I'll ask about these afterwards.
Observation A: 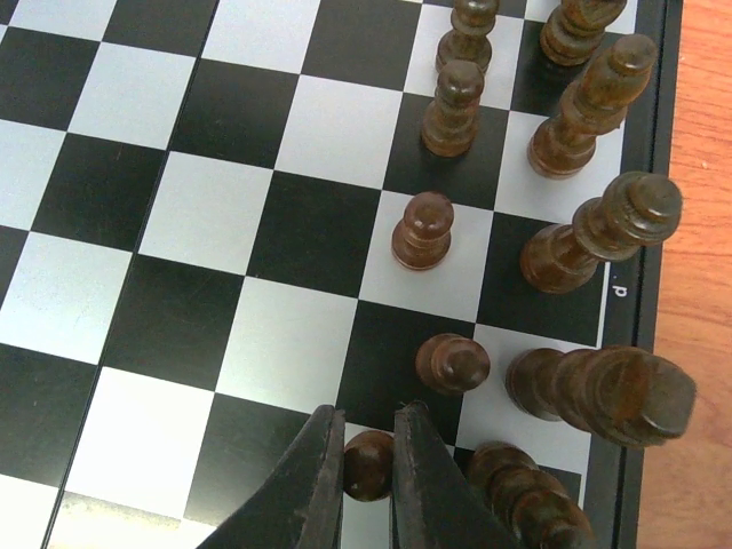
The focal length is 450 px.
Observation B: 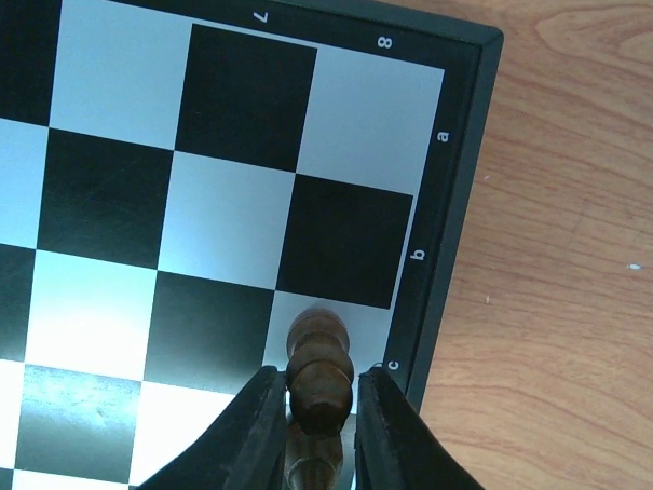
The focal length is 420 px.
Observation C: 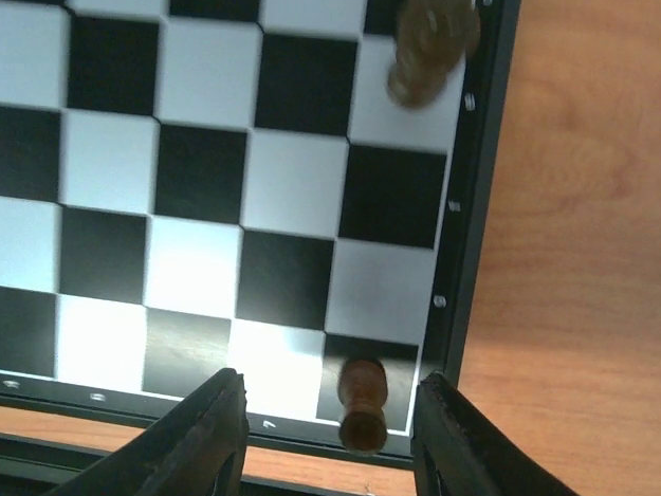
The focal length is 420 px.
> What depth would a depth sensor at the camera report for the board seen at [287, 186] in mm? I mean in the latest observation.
Approximately 135 mm
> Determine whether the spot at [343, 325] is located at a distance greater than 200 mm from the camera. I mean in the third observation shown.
No
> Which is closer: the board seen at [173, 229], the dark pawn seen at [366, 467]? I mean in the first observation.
The dark pawn
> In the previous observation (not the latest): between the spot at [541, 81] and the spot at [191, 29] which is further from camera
The spot at [541, 81]
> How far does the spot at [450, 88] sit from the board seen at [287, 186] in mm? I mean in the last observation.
Approximately 59 mm
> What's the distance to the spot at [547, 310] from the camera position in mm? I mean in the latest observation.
Approximately 150 mm
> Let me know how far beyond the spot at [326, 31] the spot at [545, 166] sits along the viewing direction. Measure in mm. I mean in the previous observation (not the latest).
Approximately 25 mm
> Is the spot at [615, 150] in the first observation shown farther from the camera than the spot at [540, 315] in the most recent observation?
No
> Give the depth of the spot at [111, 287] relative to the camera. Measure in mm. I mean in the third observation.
Approximately 143 mm
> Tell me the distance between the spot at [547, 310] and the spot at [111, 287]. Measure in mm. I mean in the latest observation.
Approximately 155 mm
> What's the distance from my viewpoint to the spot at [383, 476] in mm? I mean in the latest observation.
Approximately 160 mm
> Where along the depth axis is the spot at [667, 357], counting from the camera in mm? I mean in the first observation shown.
Approximately 131 mm
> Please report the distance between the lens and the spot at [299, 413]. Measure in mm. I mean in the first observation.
Approximately 115 mm
